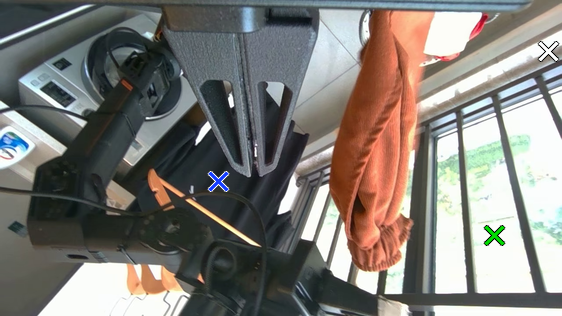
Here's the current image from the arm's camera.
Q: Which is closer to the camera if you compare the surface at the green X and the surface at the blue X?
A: The surface at the green X
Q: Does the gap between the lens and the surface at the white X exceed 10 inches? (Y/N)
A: Y
